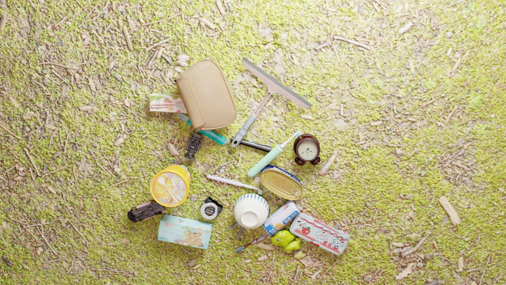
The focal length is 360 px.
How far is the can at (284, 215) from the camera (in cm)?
119.7
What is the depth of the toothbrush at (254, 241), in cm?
124.2
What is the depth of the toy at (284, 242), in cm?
122.9
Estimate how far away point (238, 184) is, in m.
1.183
